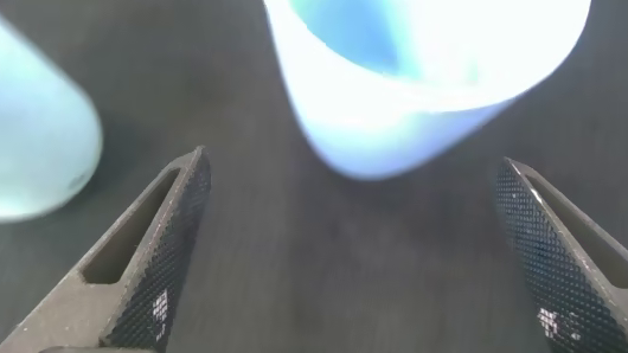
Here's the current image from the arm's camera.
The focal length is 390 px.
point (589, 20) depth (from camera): 21.0 cm
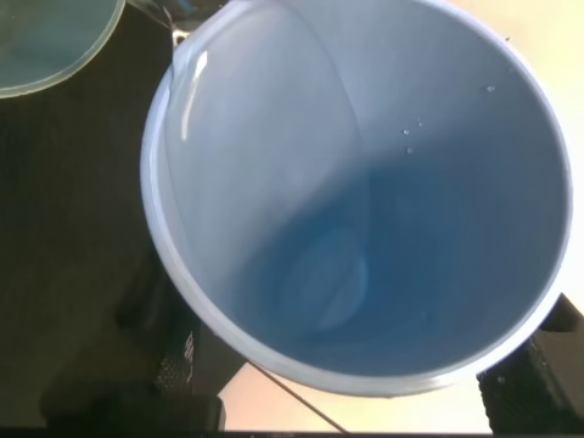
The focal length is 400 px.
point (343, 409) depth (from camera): 39.6 cm
